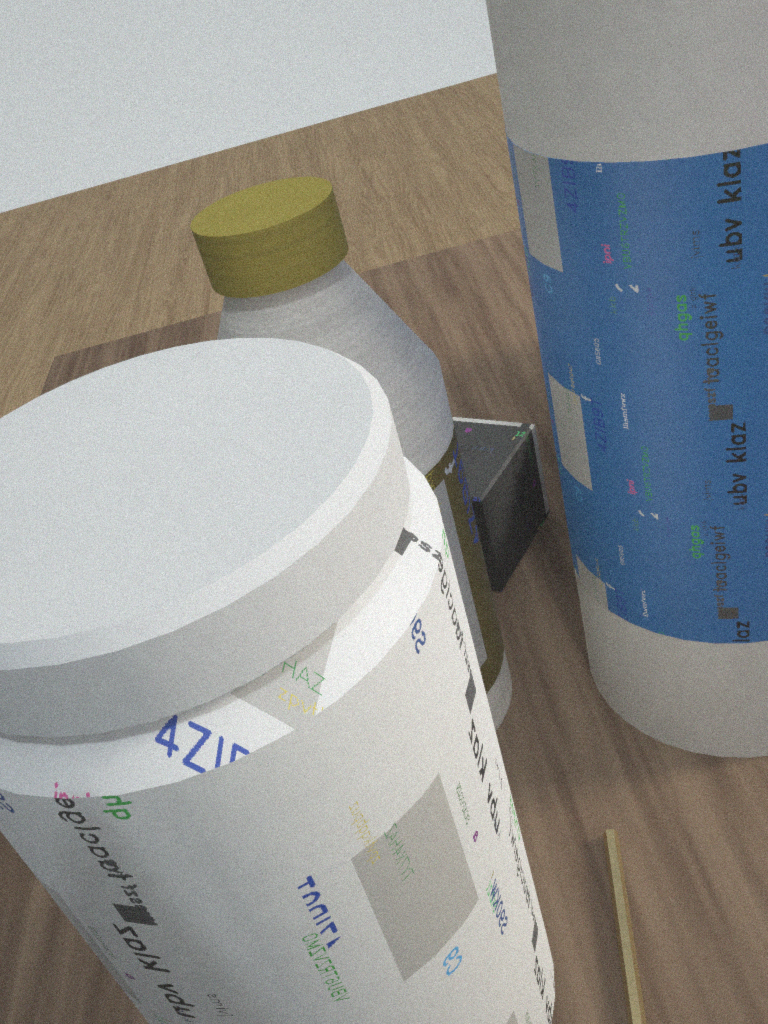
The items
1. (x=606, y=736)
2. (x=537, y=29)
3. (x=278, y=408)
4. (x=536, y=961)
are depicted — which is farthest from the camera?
(x=606, y=736)

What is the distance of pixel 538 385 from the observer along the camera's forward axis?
0.404 m

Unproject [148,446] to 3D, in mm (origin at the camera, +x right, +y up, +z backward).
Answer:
(-32, 9, -131)

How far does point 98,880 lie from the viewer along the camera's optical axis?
0.399 feet

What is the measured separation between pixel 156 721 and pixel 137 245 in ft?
12.026

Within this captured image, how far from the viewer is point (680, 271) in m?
0.167

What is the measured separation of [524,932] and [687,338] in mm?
110

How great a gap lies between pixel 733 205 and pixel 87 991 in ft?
0.723

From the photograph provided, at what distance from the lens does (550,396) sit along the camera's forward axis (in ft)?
0.706

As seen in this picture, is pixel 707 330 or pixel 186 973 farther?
pixel 707 330

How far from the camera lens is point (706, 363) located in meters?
0.176

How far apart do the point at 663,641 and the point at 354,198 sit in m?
3.347

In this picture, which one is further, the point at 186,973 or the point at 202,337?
the point at 202,337

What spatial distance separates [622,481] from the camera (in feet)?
0.665

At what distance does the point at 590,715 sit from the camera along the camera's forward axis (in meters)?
0.260

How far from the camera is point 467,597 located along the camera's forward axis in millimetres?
237

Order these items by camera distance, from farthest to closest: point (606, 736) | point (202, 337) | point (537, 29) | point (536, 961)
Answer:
point (202, 337) > point (606, 736) > point (536, 961) > point (537, 29)

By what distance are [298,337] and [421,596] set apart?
8.8 centimetres

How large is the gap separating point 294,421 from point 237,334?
8.0 centimetres

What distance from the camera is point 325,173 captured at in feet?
12.122

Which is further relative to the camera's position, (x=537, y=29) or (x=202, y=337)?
(x=202, y=337)

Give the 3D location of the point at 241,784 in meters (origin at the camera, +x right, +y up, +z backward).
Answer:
(-0.016, -0.031, -0.111)

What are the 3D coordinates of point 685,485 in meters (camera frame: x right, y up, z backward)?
(0.061, 0.005, -0.194)
